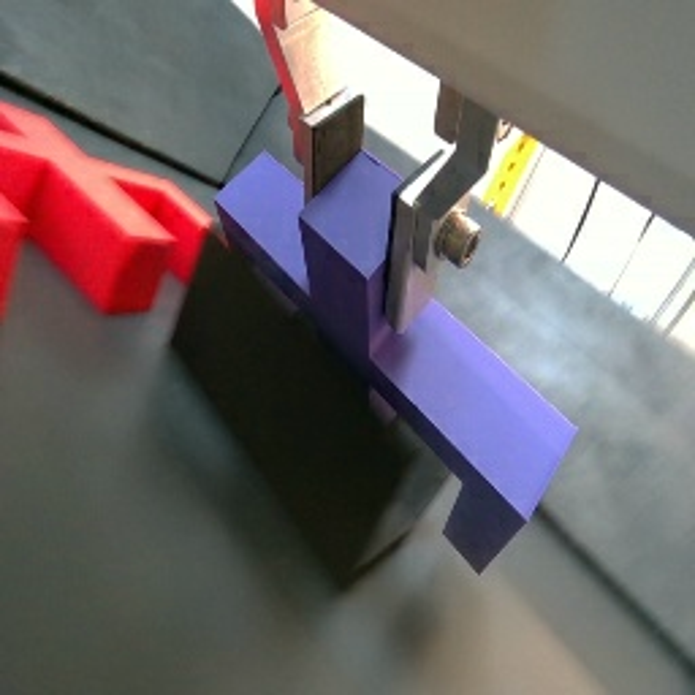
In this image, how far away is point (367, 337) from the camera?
140mm

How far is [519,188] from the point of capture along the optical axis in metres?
0.54

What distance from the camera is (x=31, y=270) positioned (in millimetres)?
181

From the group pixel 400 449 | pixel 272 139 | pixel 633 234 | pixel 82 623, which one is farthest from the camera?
pixel 272 139

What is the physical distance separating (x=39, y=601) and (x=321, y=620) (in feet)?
0.25

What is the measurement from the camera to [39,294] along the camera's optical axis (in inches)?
6.77

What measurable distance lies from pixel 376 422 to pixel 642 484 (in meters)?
0.29

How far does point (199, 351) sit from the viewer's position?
18.9 cm

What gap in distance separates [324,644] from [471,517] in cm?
6.4

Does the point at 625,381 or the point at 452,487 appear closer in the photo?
the point at 452,487

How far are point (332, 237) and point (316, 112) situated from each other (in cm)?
2.8

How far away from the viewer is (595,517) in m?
0.32

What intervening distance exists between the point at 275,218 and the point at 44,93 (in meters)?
0.31

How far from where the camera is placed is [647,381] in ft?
1.19

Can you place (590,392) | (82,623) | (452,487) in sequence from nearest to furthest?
1. (82,623)
2. (452,487)
3. (590,392)

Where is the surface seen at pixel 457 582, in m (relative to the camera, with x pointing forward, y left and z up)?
(0.194, -0.054, -0.080)

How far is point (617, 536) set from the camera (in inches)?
12.15

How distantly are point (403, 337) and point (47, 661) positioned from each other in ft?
0.38

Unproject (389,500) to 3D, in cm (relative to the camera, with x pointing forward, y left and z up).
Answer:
(13.9, -1.6, -3.7)

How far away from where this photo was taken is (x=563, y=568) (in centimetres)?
27.6

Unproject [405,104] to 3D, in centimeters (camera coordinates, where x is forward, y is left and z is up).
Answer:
(62.1, -9.8, 27.1)

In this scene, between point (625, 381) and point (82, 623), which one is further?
point (625, 381)

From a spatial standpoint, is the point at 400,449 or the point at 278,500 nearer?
the point at 400,449
